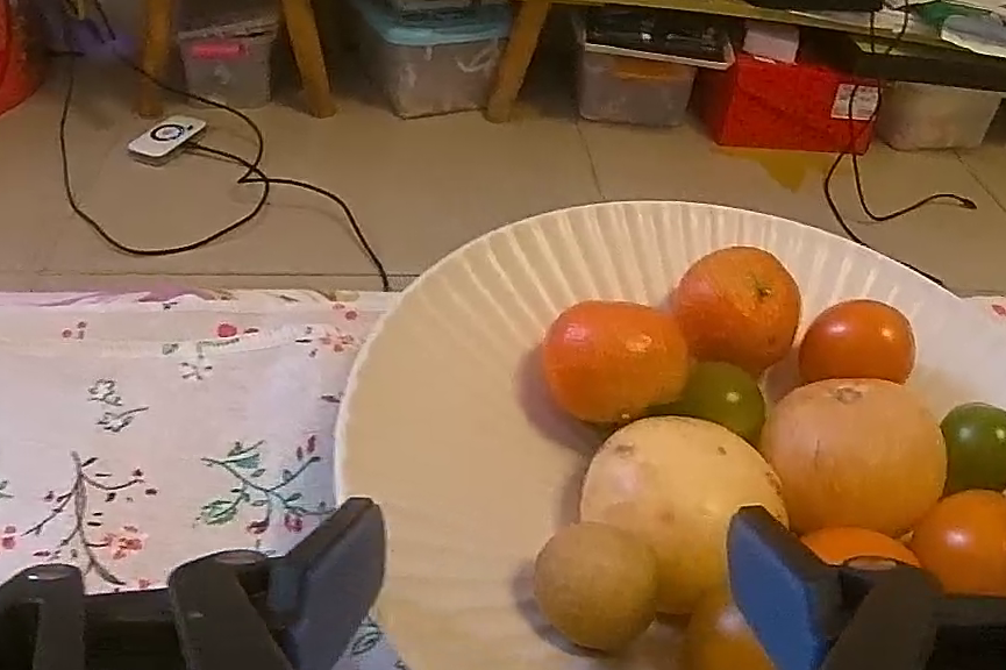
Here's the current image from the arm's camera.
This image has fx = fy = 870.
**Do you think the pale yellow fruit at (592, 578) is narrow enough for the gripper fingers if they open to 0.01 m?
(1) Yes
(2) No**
(2) No

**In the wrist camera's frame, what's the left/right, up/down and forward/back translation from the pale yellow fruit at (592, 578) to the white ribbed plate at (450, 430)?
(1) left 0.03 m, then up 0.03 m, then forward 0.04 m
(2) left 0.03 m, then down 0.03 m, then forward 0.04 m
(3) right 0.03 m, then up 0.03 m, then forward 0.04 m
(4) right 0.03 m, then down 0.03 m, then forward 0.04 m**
(1) left 0.03 m, then up 0.03 m, then forward 0.04 m

